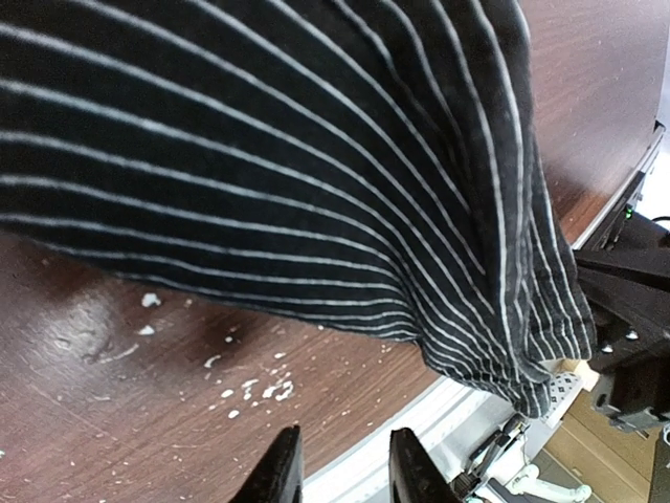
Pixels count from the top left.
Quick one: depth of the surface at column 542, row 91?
approximately 4.9 inches

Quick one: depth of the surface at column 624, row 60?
approximately 6.5 inches

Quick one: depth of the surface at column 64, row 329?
approximately 2.6 inches

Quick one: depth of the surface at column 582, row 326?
approximately 5.7 inches

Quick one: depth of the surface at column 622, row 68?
approximately 6.7 inches

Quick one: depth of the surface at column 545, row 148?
approximately 5.8 inches

